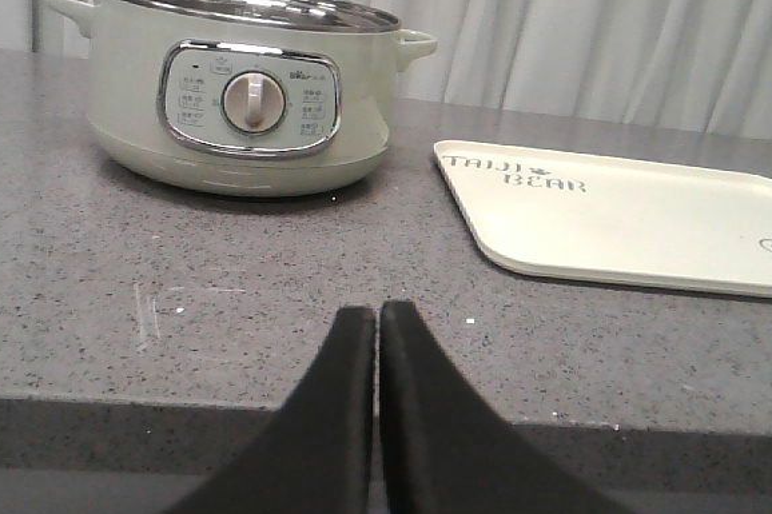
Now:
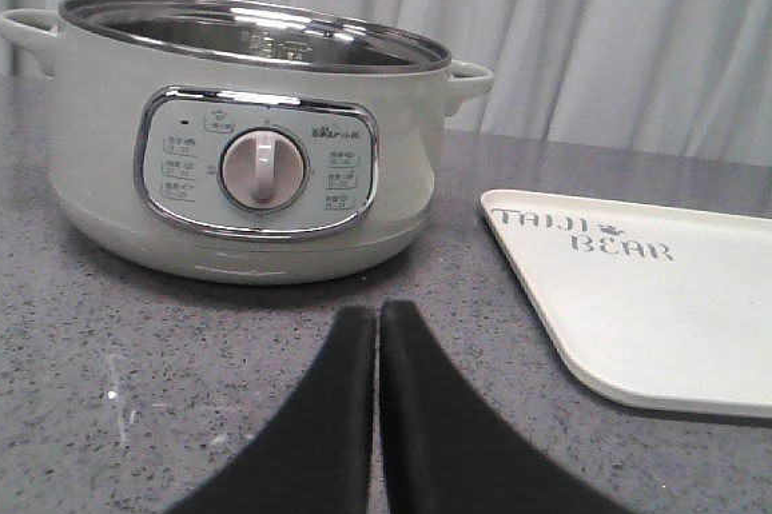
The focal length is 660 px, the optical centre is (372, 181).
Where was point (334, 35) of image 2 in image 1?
[310, 11]
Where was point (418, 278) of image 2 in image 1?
[377, 199]
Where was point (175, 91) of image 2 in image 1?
[187, 43]
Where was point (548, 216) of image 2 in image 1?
[489, 161]
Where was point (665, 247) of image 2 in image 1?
[582, 183]
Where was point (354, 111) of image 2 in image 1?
[322, 60]
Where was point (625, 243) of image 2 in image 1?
[549, 180]
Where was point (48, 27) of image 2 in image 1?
[85, 0]
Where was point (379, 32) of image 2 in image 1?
[346, 8]
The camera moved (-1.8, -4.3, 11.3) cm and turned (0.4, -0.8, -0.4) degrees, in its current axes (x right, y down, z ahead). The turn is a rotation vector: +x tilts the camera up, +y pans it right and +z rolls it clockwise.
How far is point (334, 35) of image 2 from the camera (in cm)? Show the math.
In image 1: (310, 11)
Lens distortion: small
With the camera's turn undone = (310, 11) rotated by (-0.4, 0.8, 0.4) degrees = (321, 16)
Shift in y = 16 - 35 = -19 px
Pixels from centre = 16 - 181 = -165 px
Depth = (focal length * move down - pixels from centre * move ahead) / shift = (660 * (-4.3) - (-165) * 11.3) / (-19) = (-2838 - (-1864.5)) / (-19) = -973.5 / (-19) = 51.2 cm
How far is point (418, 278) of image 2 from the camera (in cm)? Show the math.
In image 1: (377, 199)
Lens distortion: small
With the camera's turn undone = (377, 199) rotated by (-0.4, 0.8, 0.4) degrees = (386, 204)
Shift in y = 204 - 278 = -74 px
Pixels from centre = 204 - 181 = 23 px
Depth = (focal length * move down - pixels from centre * move ahead) / shift = (660 * (-4.3) - 23 * 11.3) / (-74) = (-2838 - 259.9) / (-74) = -3097.9 / (-74) = 41.9 cm
